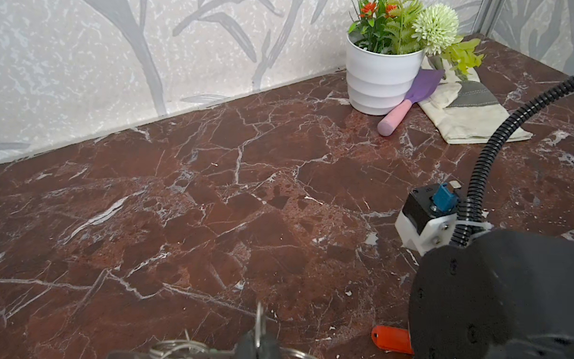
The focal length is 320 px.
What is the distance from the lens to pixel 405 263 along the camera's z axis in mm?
394

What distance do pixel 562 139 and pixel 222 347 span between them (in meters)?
0.591

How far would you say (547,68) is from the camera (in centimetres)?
69.4

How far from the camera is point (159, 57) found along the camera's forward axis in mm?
561

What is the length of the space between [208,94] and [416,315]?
0.574 m

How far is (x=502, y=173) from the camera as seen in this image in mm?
494

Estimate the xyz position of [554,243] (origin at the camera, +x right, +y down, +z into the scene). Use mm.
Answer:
(105, 24, 137)

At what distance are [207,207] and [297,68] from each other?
39.4 cm

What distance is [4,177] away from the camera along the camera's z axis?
48.5cm

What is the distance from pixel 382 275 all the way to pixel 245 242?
16.8cm

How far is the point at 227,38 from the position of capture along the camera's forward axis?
597 millimetres

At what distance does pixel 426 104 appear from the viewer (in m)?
0.600

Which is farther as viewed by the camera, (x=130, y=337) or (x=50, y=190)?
(x=50, y=190)

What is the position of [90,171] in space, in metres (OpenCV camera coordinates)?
(-0.322, -0.012, 0.492)

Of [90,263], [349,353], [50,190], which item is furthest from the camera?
[50,190]

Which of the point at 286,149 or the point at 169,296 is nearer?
the point at 169,296

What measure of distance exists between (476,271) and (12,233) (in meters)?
0.538

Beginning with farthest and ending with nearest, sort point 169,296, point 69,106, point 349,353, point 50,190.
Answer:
1. point 69,106
2. point 50,190
3. point 169,296
4. point 349,353

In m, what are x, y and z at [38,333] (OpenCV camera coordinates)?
(-0.273, 0.157, 0.327)

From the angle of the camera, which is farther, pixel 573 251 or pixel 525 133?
pixel 525 133

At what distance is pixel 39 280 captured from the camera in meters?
0.367

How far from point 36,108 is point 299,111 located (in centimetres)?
46.9

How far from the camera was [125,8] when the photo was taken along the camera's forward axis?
49.1cm
